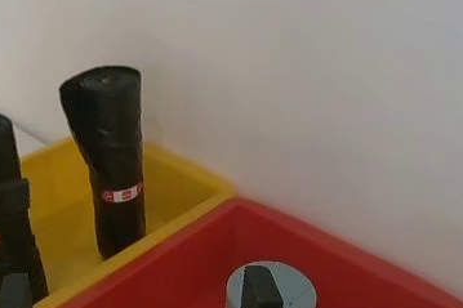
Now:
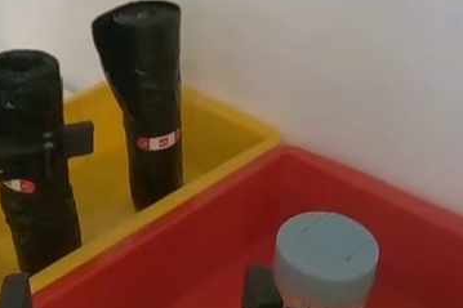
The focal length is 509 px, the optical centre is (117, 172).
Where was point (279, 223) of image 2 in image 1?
[230, 271]
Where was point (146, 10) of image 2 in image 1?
[110, 76]
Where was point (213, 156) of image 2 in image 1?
[173, 207]
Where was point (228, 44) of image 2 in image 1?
[186, 105]
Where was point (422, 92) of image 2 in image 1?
[352, 154]
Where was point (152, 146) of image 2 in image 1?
[116, 198]
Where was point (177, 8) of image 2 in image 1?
[137, 74]
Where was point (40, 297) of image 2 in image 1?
out of view
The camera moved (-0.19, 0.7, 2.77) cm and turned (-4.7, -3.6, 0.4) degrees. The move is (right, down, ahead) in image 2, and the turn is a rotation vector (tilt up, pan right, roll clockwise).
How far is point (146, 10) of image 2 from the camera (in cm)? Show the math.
Match in image 1: (110, 76)
Lens distortion: small
Without the rotation = (110, 76) rotated by (4.7, 3.6, -0.4) degrees = (141, 32)
Disparity in y = 32 − 10 = 22 px
Pixels from centre = 32 − 172 = -140 px
Depth = (focal length × move down − pixels from centre × move ahead) ÷ disparity = (509 × 0.7 − (-140) × 2.77) ÷ 22 = (356.3 − (-387.8)) ÷ 22 = 744.1 ÷ 22 = 33.8 cm
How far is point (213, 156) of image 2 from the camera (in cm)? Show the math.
Match in image 1: (173, 207)
Lens distortion: small
Without the rotation = (173, 207) rotated by (4.7, 3.6, -0.4) degrees = (206, 165)
Disparity in y = 165 − 156 = 9 px, too small to triangulate
Depth by eye ≈ 42.2 cm
